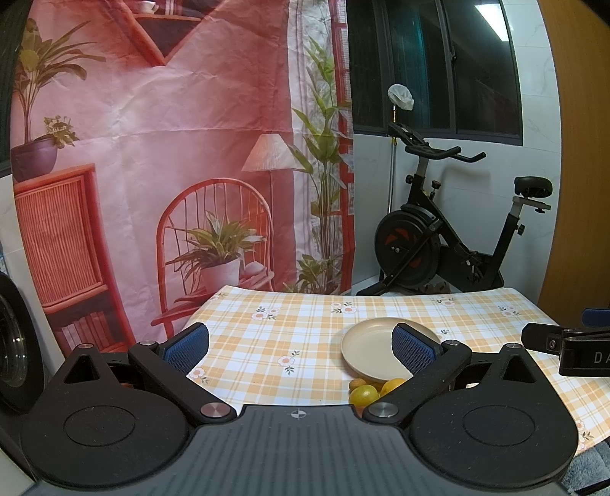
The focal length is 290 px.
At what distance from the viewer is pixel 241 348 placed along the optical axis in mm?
543

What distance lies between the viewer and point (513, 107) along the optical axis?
3.624ft

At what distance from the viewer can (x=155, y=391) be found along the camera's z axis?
0.074 meters

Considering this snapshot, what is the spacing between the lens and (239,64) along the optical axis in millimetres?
702

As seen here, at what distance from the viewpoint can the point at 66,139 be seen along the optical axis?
428 mm

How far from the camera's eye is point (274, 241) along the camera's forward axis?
0.985 m

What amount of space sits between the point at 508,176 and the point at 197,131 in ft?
5.011

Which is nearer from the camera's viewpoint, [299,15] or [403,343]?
[403,343]

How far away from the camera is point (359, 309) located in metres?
0.676

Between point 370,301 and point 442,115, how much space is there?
158.9 centimetres

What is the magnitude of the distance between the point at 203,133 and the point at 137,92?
0.735 ft

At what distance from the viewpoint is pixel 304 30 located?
0.840m

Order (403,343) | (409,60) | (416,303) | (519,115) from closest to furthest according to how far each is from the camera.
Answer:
1. (403,343)
2. (416,303)
3. (519,115)
4. (409,60)

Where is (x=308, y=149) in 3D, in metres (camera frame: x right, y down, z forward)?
(0.037, -0.401, 1.002)

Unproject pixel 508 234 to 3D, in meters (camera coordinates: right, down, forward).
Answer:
(0.991, -0.113, 1.076)

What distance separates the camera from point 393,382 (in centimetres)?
37.2

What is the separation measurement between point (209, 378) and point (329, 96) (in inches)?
42.24

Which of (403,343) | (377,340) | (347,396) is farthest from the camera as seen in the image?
(377,340)

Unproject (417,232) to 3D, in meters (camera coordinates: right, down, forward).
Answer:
(0.667, -0.147, 1.500)

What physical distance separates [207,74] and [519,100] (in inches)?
61.98

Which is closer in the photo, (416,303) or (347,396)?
(347,396)

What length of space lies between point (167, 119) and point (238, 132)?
22.9 centimetres

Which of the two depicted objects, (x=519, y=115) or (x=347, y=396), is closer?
(x=347, y=396)
